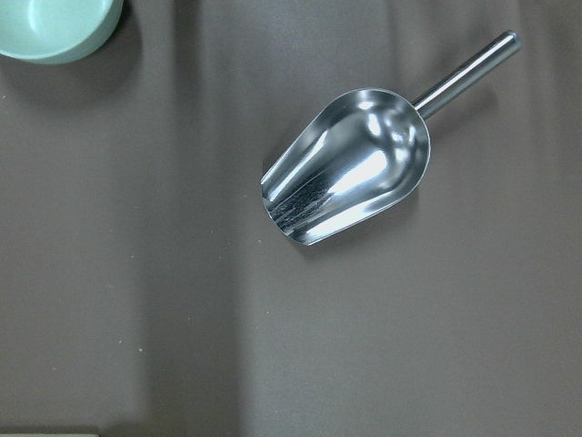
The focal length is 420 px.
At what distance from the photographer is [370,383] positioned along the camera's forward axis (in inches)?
14.45

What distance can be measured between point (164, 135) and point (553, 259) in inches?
14.20

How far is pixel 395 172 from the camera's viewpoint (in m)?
0.349

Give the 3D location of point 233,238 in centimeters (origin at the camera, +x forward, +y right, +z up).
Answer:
(37.3, -5.2, -1.9)

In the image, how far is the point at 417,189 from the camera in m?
0.372

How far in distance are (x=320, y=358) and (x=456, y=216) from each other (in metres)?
0.173

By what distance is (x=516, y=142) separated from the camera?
0.371m

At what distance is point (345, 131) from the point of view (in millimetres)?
352

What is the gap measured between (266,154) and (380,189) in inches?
4.12

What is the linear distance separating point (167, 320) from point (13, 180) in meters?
0.188

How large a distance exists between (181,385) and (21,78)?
31.2 cm

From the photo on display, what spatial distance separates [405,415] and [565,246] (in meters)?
0.204

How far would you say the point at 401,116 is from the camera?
34.0 cm

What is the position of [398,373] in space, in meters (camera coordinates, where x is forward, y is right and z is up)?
(0.367, 0.093, -0.137)

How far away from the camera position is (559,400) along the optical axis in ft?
1.191

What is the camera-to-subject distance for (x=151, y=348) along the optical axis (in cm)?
37.2

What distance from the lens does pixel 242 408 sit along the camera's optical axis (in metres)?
0.369

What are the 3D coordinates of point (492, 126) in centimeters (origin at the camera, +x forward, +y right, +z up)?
(37.2, 17.7, 8.1)
